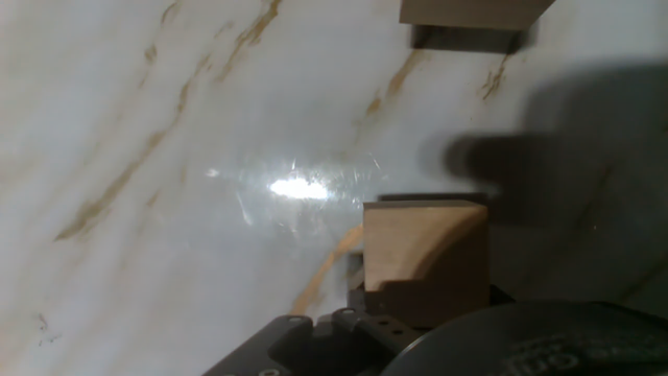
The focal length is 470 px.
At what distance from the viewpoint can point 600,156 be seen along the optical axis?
28.0 centimetres

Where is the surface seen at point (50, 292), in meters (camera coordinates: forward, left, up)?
(0.299, 0.183, -0.065)

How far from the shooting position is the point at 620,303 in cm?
28.0

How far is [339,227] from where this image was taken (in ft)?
0.945

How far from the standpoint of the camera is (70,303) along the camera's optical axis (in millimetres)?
299

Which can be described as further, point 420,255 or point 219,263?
point 219,263

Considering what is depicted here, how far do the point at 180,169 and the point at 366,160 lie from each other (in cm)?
11.6

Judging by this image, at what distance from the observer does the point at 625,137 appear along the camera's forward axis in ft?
0.915

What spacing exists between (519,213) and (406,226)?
4.71 inches

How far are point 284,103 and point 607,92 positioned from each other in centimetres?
19.2

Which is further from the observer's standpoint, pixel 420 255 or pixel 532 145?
pixel 532 145

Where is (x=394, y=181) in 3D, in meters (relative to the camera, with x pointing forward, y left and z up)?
(0.286, -0.032, 0.005)

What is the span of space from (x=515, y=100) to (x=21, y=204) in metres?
0.312

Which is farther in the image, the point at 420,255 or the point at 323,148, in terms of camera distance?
the point at 323,148

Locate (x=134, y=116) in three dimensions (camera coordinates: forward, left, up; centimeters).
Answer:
(29.4, 12.8, 4.6)

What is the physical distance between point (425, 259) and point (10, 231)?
266 mm

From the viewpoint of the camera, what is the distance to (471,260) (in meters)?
0.191

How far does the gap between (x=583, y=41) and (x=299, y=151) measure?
181 mm

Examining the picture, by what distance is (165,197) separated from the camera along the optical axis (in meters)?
0.294

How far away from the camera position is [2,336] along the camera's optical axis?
0.302 metres

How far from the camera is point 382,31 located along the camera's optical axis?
0.285 meters
